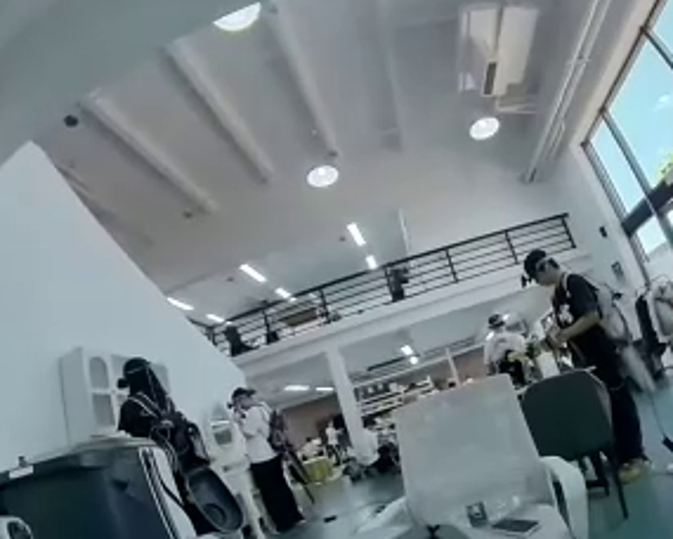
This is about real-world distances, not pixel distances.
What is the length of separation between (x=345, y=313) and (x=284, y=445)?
140.41 inches

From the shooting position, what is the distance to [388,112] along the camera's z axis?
6.361 m

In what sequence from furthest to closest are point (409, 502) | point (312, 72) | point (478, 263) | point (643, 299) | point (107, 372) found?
point (478, 263)
point (312, 72)
point (643, 299)
point (107, 372)
point (409, 502)

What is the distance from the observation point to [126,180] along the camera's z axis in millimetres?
6733

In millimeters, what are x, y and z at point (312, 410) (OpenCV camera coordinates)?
(-538, 2673, 6670)

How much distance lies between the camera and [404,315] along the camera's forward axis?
627.0 cm

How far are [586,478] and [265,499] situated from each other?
10.261 ft

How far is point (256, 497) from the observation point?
338.0 cm

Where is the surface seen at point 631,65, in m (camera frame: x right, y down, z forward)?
(3.605, -2.994, 3.575)

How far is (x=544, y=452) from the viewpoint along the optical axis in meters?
1.217

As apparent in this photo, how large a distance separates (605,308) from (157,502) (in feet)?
8.315

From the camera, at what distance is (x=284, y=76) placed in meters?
5.769

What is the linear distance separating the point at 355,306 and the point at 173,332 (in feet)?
11.996

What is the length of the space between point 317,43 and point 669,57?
179.39 inches

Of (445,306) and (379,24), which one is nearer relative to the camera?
(379,24)

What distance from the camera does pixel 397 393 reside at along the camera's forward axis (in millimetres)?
5999

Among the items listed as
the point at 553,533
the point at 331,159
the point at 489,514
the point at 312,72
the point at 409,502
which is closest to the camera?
the point at 553,533

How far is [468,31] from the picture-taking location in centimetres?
418.8

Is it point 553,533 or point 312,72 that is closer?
point 553,533

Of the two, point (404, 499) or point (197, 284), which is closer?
point (404, 499)

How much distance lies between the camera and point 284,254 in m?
7.455

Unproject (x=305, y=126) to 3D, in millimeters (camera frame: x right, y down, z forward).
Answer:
(-613, -2603, 6725)

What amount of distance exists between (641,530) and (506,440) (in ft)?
2.993
